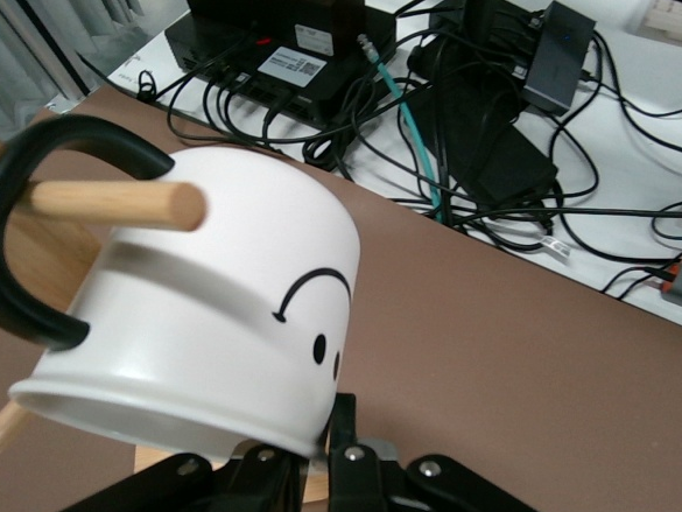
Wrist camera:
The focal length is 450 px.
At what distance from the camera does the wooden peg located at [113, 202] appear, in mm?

97 millimetres

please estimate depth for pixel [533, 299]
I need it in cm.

41.7 centimetres

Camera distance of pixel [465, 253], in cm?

44.6 centimetres

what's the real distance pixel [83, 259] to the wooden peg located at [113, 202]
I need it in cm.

8.6 centimetres

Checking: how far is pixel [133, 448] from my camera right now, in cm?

37.8 centimetres

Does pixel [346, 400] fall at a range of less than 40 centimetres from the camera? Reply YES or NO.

YES

